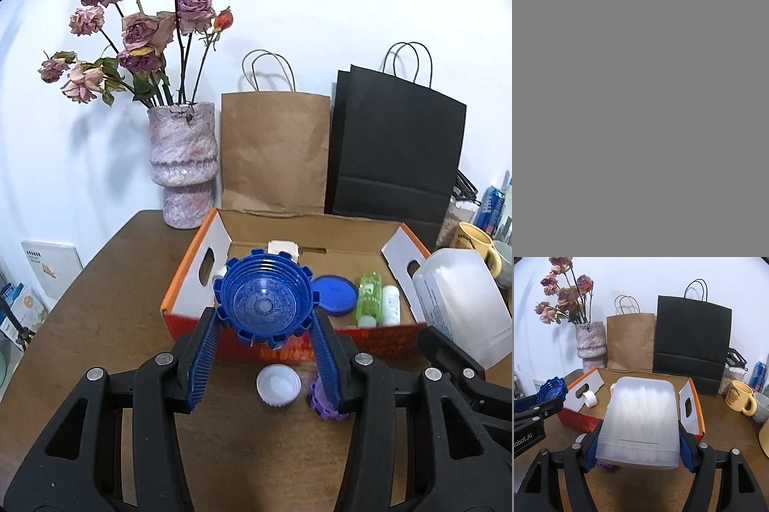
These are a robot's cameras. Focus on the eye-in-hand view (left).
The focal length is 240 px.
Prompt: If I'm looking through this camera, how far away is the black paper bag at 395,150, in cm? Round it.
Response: Its depth is about 34 centimetres.

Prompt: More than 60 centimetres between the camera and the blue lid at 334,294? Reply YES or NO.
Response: NO

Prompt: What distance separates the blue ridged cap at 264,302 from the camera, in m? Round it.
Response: 0.12 metres or so.

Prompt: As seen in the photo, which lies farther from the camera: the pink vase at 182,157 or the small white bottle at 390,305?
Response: The pink vase is more distant.

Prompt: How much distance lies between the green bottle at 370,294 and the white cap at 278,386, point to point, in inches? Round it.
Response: Roughly 6 inches in a straight line.

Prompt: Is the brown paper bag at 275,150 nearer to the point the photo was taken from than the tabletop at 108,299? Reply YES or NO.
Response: NO

